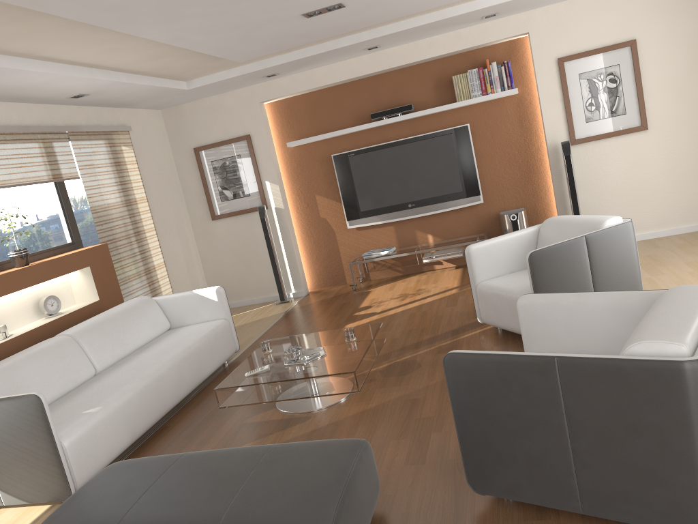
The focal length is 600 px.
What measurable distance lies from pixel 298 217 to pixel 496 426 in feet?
17.5

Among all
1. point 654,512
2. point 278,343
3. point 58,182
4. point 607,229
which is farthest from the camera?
point 58,182

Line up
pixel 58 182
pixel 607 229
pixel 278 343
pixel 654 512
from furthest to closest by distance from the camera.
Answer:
pixel 58 182
pixel 278 343
pixel 607 229
pixel 654 512

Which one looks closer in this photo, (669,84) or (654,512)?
(654,512)

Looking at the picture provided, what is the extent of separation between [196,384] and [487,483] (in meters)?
2.70

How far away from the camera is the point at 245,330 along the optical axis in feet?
20.4

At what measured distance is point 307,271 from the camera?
748 centimetres

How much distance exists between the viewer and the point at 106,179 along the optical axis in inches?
235

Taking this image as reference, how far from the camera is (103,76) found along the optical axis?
4.88 metres

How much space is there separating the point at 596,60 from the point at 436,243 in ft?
8.07

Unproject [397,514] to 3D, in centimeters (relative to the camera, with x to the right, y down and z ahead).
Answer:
(20, 105, 251)

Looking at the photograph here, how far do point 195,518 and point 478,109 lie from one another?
5508mm

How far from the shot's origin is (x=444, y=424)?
3.22 meters

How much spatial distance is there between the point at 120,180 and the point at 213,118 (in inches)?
57.0

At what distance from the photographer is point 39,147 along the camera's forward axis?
203 inches

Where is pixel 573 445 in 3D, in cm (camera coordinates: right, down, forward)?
(79, 64, 212)

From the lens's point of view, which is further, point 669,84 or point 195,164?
point 195,164

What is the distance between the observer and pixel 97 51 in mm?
4315

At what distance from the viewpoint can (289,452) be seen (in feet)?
8.26

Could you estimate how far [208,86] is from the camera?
20.6 feet

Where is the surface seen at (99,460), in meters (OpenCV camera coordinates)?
(-1.40, 1.12, 3.41)

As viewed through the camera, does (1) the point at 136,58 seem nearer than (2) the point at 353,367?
No

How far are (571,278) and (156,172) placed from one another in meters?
4.81
